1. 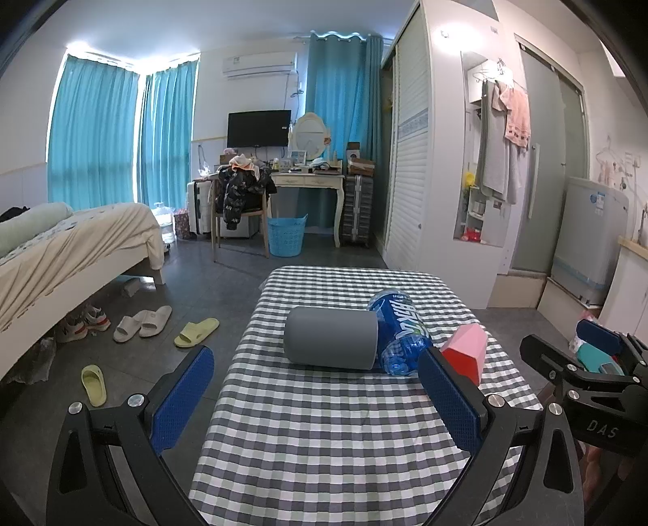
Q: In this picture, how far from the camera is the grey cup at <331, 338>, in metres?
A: 0.261
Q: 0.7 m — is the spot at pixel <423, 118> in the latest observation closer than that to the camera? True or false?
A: False
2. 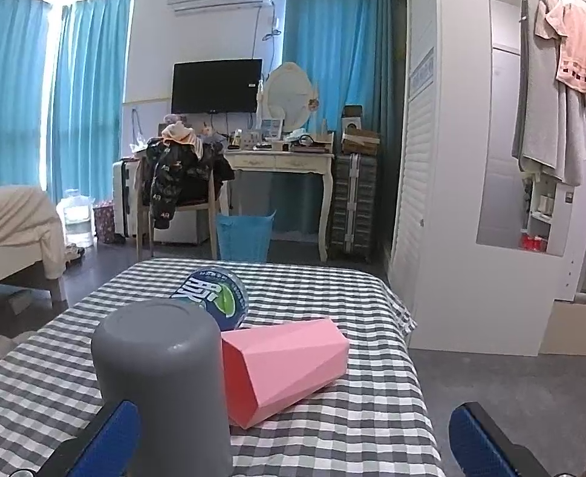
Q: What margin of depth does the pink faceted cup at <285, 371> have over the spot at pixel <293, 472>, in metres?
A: 0.044
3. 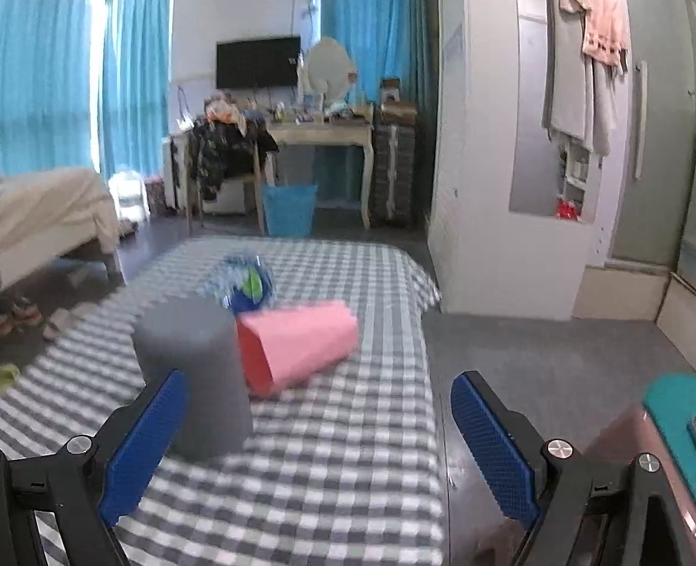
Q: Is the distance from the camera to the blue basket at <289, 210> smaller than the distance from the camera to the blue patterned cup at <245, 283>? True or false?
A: False
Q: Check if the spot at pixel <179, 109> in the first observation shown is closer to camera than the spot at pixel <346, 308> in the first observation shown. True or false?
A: False
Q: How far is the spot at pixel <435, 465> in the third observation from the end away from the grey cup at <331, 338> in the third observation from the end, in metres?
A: 0.175
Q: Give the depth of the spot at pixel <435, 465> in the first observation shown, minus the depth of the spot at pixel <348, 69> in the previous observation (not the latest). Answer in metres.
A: -2.467
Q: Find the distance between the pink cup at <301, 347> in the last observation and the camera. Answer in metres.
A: 0.276
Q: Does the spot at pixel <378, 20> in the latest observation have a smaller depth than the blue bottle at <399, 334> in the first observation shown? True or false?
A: False
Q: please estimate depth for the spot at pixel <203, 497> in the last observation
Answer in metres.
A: 0.187
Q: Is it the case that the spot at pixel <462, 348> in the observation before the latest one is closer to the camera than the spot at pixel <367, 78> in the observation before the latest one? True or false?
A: True
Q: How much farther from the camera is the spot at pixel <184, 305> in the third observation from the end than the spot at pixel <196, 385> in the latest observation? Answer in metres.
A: 1.134
